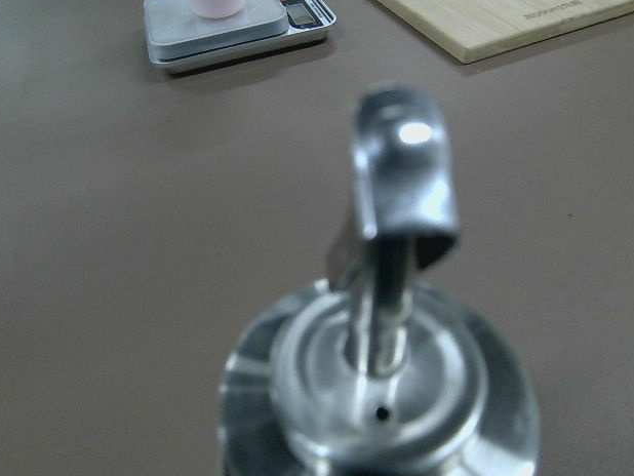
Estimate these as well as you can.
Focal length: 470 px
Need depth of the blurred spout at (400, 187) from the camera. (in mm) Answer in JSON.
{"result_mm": 91}
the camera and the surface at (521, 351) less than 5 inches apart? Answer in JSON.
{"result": false}
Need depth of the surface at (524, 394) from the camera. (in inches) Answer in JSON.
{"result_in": 5.3}
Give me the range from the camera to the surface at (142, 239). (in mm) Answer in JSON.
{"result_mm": 343}
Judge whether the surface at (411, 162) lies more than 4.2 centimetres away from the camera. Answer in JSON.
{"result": true}
